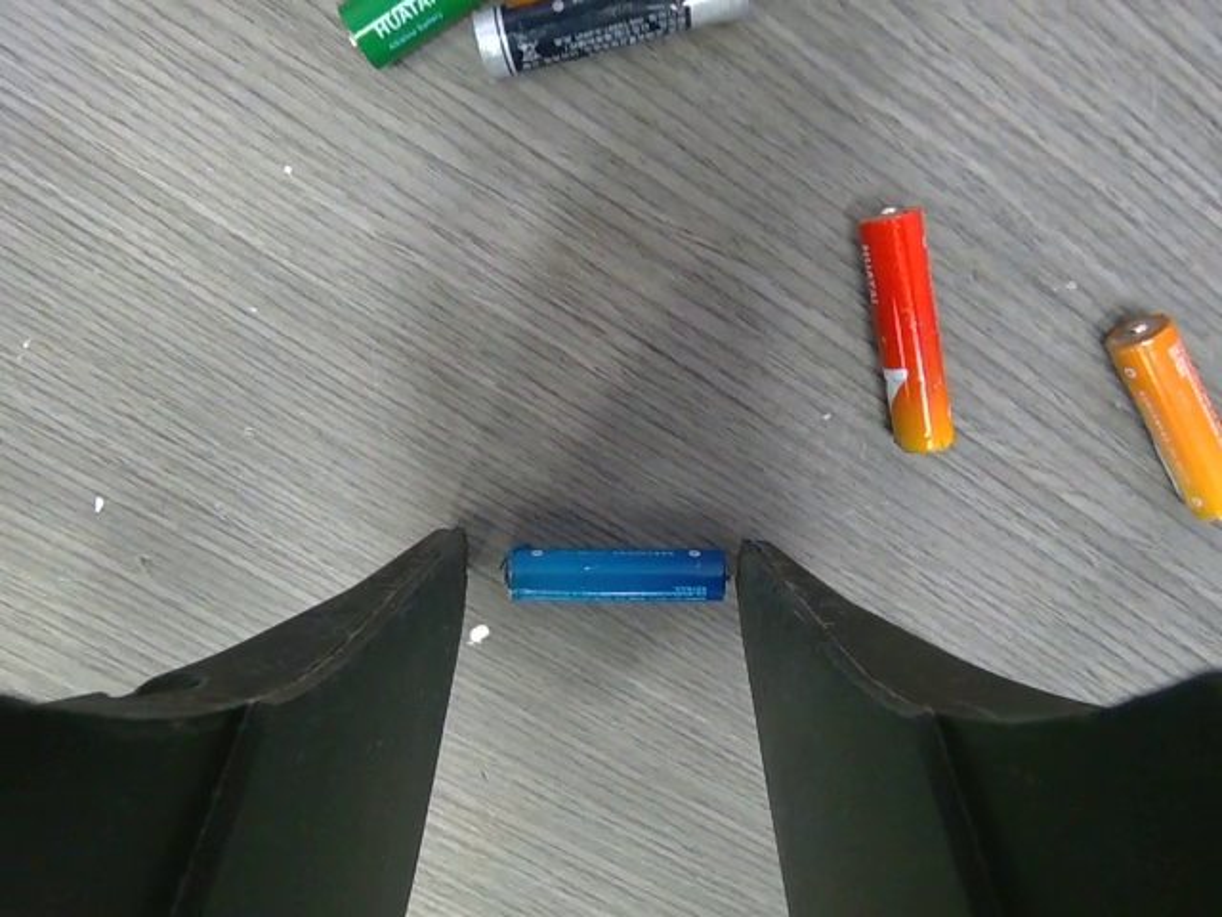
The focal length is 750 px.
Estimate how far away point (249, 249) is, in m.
0.132
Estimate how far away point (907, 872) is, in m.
0.067
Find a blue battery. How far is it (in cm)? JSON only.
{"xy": [545, 574], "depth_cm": 14.4}
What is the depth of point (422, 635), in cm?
11.3
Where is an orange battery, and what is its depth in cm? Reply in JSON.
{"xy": [892, 237], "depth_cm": 12.3}
